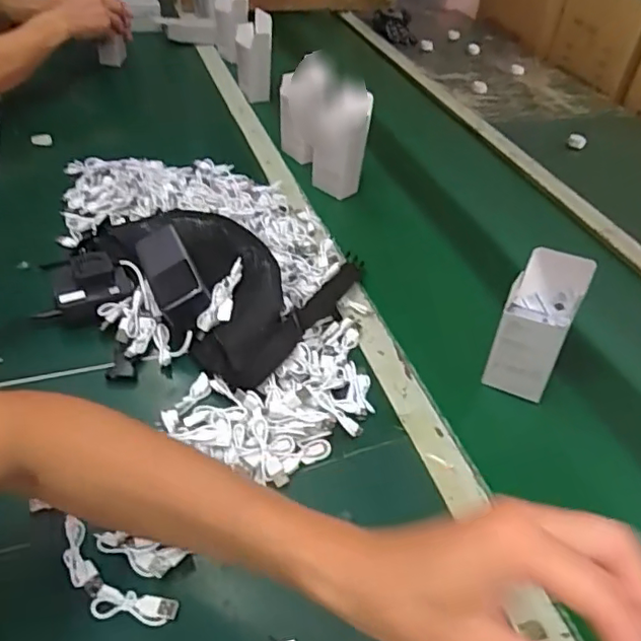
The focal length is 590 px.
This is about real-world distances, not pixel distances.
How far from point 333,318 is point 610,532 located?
16.72 inches

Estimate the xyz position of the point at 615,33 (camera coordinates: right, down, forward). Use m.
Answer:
(0.768, -0.747, 1.536)

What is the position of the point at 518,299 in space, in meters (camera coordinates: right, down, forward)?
(0.204, -0.021, 0.607)

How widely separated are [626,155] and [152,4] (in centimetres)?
99.4

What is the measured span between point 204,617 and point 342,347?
29.4 cm

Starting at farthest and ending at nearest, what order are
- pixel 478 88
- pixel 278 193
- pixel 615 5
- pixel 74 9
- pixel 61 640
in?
pixel 615 5 → pixel 478 88 → pixel 74 9 → pixel 278 193 → pixel 61 640

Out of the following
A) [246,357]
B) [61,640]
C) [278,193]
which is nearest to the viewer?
[61,640]

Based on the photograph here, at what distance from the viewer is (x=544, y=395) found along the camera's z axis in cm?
62.1

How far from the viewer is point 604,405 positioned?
0.596 meters

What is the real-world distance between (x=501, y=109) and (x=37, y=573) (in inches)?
43.10

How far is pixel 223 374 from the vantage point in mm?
591

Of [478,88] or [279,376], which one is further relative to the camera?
[478,88]

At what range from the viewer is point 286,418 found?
21.46 inches

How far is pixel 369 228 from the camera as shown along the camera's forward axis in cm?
88.5

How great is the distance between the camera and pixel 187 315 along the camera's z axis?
0.627 m

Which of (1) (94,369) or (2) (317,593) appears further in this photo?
(1) (94,369)

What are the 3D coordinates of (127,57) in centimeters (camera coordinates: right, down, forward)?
(-39.8, -54.2, 121.3)

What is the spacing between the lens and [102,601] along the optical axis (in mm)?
432

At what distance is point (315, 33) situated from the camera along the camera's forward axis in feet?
4.497

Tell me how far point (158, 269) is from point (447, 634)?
1.596 ft

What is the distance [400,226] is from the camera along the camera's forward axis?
879 millimetres

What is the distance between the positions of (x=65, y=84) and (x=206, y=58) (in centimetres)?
29.9

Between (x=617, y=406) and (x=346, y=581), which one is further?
(x=617, y=406)
